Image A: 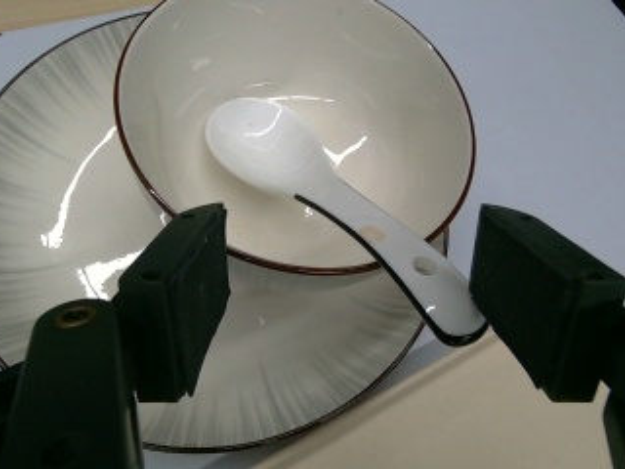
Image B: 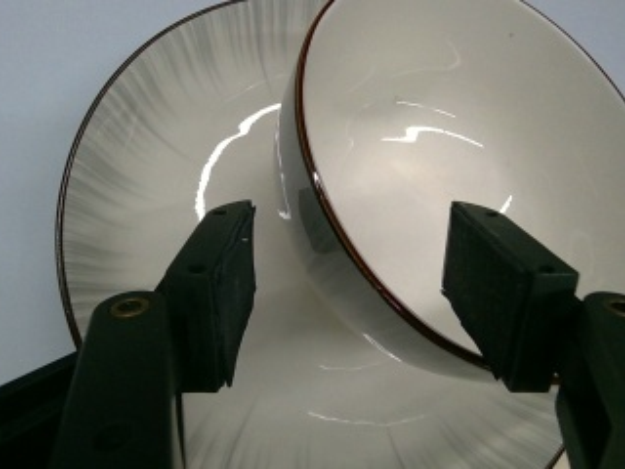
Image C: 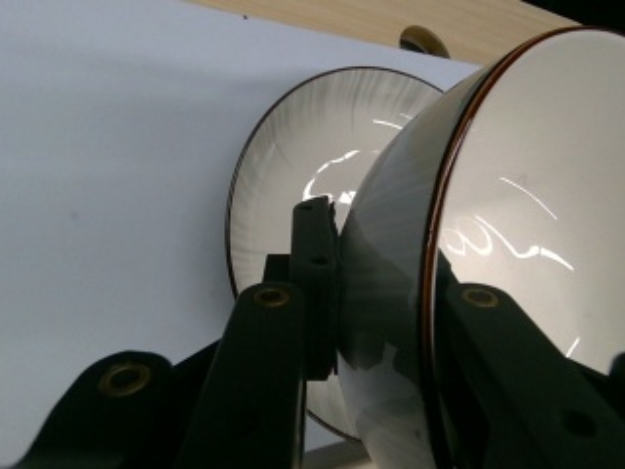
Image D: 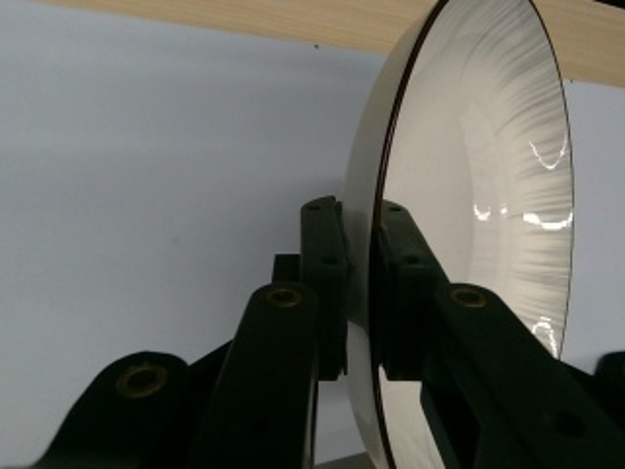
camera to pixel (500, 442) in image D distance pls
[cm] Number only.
5.2
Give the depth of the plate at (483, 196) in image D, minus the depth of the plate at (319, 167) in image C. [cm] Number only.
-3.3
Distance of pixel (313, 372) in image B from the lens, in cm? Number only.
13.8
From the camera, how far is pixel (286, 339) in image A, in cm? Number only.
16.7
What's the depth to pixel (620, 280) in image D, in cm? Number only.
29.5
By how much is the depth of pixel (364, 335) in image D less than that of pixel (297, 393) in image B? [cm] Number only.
4.6
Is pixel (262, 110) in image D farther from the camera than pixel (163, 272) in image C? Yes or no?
Yes
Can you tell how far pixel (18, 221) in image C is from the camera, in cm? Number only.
15.9
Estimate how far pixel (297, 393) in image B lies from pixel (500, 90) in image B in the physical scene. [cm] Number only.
12.6
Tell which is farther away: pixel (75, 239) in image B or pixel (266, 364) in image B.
pixel (266, 364) in image B
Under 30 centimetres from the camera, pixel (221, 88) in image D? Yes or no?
Yes
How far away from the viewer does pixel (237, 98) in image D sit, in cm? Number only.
21.5
